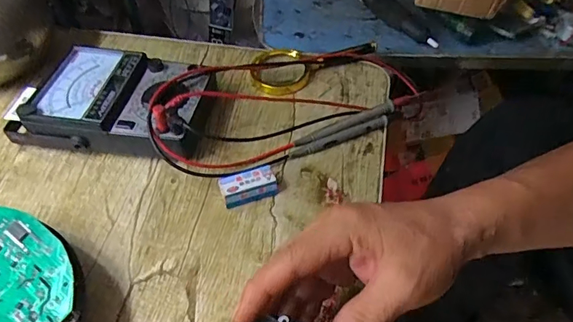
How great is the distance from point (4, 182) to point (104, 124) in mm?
114

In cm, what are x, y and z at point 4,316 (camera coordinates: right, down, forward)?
(-19.6, 10.8, 31.7)

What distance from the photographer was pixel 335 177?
0.435 meters

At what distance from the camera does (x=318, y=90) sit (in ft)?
1.671

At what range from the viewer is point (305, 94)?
0.504 meters

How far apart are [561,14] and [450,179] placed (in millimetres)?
289

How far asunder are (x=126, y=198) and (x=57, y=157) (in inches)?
3.75

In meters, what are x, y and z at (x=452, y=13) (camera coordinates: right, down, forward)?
(0.213, -0.188, 0.584)

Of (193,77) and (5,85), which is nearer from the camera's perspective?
(193,77)

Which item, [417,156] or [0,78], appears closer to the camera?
[0,78]

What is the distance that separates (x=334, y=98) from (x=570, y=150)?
0.239m

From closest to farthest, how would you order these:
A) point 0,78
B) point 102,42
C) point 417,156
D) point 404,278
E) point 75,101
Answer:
point 404,278 → point 75,101 → point 0,78 → point 102,42 → point 417,156

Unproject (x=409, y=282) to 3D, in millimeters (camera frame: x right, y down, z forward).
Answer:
(70, 69, 261)

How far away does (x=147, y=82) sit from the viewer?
0.475 meters

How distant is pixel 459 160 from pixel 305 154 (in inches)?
15.45

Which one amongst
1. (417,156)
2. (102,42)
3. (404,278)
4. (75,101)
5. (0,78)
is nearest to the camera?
(404,278)

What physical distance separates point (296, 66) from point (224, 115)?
0.337ft

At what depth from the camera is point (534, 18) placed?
603mm

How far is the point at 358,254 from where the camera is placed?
0.277 metres

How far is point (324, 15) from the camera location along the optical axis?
2.041ft

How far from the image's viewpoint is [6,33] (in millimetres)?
505

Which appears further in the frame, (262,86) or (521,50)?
(521,50)

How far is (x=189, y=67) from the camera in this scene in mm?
481
